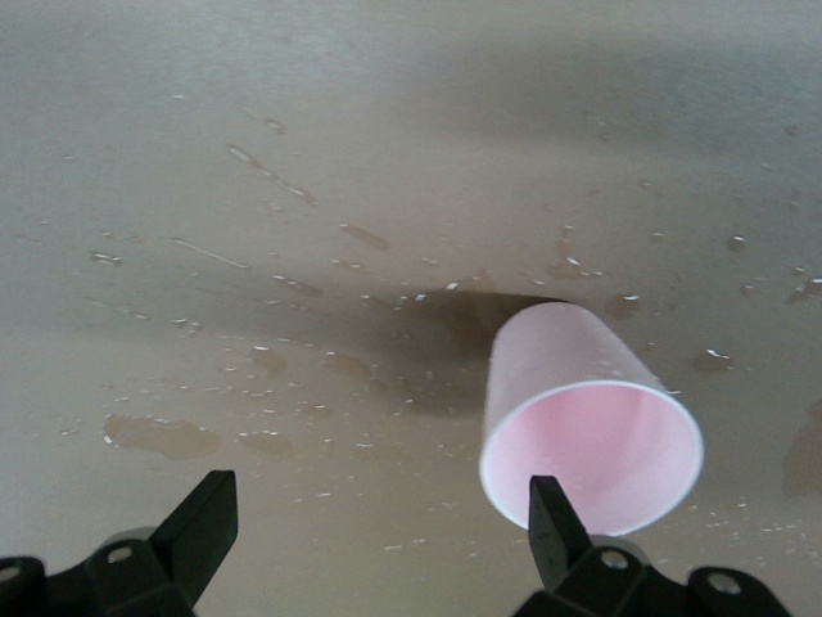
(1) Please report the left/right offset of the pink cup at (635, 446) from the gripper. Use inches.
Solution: Right by 4.0 inches.
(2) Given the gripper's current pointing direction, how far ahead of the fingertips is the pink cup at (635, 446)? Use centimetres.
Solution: About 4.1 centimetres.
